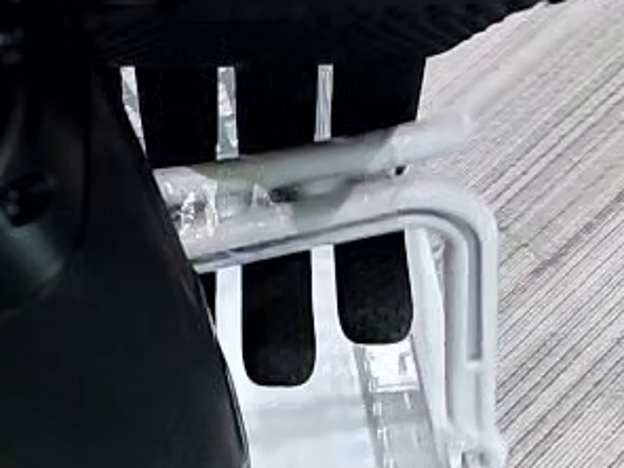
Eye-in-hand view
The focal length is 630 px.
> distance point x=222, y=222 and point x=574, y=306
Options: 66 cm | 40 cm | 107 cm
66 cm
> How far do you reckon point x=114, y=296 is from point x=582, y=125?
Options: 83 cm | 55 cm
83 cm
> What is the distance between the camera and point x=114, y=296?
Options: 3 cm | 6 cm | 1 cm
6 cm
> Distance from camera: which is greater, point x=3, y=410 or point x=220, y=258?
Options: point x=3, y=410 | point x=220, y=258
point x=220, y=258
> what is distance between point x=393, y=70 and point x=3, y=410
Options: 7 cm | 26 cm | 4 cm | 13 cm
7 cm
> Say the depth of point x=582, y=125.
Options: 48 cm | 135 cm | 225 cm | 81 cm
81 cm
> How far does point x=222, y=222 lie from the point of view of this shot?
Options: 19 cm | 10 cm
10 cm
